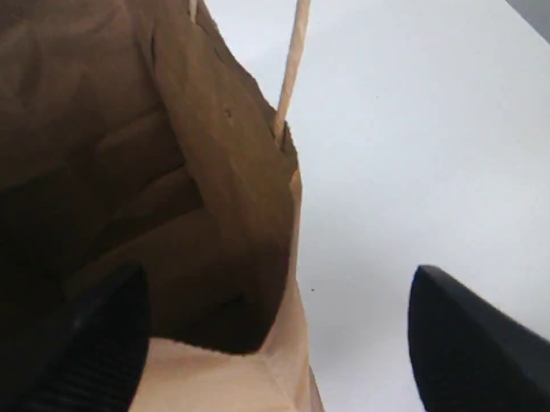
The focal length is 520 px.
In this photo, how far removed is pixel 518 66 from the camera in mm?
458

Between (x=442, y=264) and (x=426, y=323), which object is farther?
(x=442, y=264)

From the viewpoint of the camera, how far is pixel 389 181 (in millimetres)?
426

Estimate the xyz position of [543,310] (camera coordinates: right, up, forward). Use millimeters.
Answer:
(187, -73, 370)

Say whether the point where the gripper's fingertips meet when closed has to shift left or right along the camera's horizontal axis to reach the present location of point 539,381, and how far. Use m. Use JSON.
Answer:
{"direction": "right", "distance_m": 0.034}

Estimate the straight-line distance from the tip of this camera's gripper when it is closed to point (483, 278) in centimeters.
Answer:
30.4

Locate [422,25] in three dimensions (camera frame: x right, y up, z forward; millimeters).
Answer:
(141, 172, 489)

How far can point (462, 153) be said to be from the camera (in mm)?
428

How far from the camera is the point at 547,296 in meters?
0.37

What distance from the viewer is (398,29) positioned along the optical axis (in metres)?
0.49

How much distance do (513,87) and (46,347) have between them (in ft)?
1.50

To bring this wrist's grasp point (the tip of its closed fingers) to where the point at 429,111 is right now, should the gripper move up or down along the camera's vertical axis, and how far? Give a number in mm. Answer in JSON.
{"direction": "up", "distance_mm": 104}

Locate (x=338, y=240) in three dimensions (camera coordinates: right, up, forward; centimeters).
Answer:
(5.0, -2.7, 41.0)

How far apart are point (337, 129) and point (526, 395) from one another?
0.39 metres

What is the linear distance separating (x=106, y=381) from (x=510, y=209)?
37.4 cm

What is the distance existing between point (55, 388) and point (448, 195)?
14.96 inches

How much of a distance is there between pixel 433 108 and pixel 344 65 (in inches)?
3.62

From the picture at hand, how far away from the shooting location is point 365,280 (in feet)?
1.29

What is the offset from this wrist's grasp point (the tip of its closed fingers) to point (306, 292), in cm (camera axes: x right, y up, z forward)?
(2.3, -4.2, 27.3)

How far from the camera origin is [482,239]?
39.6 cm

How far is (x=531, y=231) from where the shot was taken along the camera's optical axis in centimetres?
39.4

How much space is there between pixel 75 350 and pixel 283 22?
1.577ft

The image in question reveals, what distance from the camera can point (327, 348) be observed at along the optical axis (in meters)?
0.38

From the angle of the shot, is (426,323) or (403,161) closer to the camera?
(426,323)

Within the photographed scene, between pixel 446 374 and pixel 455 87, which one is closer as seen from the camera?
pixel 446 374
